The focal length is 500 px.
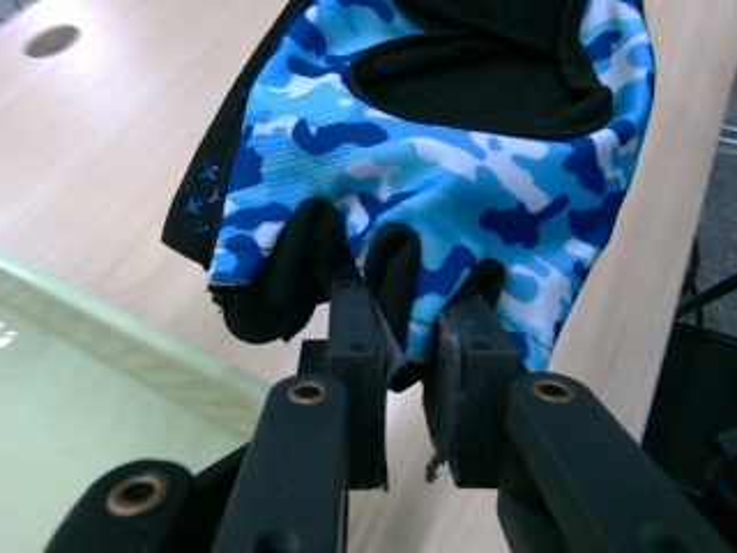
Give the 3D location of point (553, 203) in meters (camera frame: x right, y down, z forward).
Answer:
(0.033, -0.013, 0.090)

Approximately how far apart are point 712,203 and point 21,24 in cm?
123.4

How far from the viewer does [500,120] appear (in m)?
0.097

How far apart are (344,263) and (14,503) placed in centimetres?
21.4

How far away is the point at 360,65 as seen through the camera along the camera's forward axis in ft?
0.328

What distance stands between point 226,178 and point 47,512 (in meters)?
0.197

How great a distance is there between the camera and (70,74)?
0.399 m

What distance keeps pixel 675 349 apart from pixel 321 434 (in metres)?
0.336

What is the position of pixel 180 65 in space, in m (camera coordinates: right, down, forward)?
(-0.146, -0.164, 0.385)

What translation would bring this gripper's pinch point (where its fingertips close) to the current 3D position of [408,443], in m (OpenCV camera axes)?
(0.009, 0.062, 0.094)

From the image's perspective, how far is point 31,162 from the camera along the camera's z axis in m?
0.343

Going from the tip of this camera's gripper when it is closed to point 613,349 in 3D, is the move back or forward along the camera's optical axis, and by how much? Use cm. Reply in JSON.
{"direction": "forward", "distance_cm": 10.5}

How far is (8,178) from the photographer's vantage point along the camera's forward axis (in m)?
0.336

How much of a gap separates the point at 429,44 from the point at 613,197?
4.8 centimetres

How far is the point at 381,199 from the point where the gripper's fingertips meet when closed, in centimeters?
3.1

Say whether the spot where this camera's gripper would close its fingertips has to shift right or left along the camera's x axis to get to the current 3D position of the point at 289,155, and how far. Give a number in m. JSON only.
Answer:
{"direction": "left", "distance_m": 0.022}

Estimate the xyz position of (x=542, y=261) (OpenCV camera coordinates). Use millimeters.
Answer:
(32, -3, 93)

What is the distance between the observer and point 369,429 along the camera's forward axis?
0.238 ft

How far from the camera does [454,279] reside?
8.7 centimetres

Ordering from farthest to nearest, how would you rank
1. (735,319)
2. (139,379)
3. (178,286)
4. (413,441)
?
(735,319) → (178,286) → (139,379) → (413,441)

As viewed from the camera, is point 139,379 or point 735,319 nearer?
point 139,379

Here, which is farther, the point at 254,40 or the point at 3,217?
the point at 254,40

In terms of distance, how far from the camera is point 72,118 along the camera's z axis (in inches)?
14.36

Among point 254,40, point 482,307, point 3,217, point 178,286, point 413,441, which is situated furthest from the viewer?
point 254,40

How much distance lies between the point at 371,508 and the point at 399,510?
0.036 ft

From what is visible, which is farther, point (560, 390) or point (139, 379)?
point (139, 379)

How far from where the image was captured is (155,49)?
1.321ft
